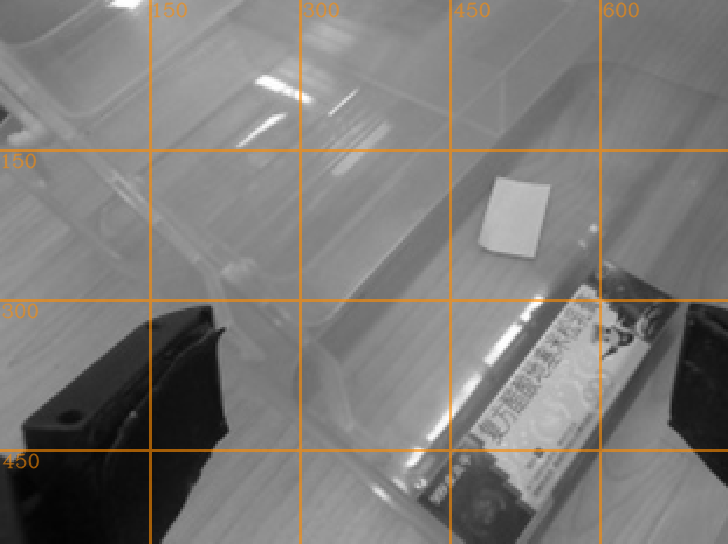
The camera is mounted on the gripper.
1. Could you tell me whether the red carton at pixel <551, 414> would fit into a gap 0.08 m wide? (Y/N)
Y.
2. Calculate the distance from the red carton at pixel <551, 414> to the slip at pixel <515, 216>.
0.124 m.
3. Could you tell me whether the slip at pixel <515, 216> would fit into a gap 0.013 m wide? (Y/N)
N.
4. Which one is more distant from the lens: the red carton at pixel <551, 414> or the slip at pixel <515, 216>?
The slip.
